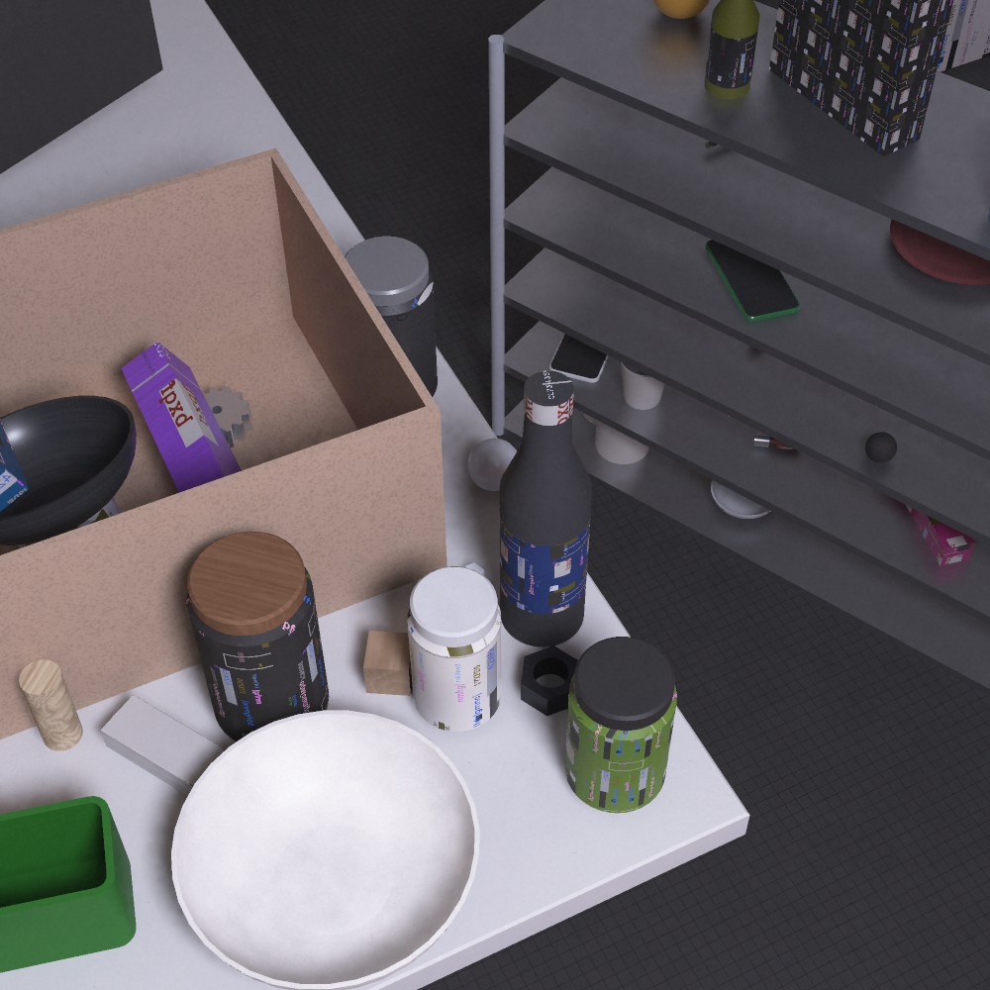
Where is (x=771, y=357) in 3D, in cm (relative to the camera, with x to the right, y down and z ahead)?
(37.7, -18.7, 219.1)

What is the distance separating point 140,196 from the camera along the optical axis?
3.885 ft

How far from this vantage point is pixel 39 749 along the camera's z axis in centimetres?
107.7

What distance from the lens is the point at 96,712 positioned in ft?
3.60

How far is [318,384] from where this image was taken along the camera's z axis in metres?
1.29

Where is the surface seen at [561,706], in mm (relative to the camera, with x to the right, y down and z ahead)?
(45, 143, 1091)

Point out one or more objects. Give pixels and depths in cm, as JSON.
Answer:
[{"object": "block", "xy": [159, 743], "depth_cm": 105.5}, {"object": "bowl", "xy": [64, 462], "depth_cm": 113.1}]

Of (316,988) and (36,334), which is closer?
(316,988)

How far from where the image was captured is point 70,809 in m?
0.97

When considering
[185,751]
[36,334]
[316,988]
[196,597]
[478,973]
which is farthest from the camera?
[478,973]

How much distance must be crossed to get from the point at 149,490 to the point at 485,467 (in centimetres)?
25.6

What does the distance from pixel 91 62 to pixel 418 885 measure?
0.76 metres

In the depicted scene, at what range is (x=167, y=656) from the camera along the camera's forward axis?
1.10 m

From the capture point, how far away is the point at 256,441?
125.0 centimetres

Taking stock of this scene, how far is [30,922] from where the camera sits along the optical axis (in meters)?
0.94

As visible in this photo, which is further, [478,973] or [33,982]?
[478,973]

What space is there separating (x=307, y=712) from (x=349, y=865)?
105mm

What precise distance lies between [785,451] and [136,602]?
1.39m
